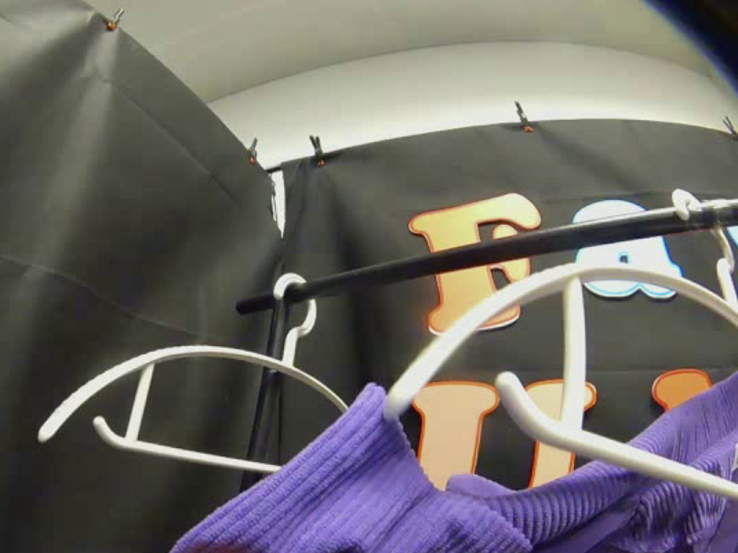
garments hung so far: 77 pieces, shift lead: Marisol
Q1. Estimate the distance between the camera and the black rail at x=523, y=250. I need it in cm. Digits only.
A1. 30.0

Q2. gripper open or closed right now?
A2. I can't tell, because the gripper's jaws aren't clearly visible in this view.

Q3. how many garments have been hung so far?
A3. 77 pieces

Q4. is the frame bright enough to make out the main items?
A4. Yes, the lighting is good enough to see the main items clearly.

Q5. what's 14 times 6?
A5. 14 times 6 is 84.

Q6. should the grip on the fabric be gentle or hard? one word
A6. Gentle

